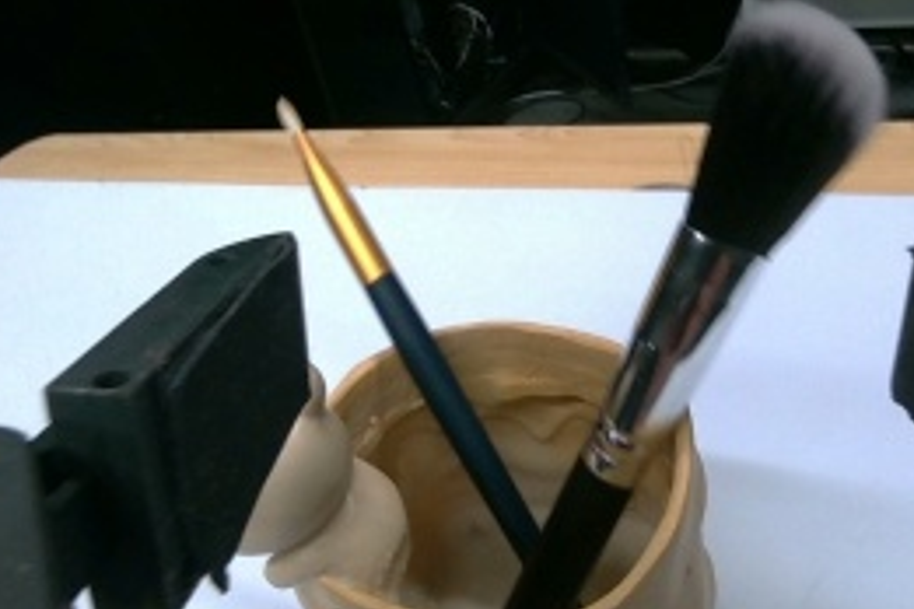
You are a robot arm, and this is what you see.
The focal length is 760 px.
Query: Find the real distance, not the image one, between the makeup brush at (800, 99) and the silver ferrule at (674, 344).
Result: 42 mm
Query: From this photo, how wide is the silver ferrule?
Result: 12 mm
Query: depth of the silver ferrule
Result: 121 mm
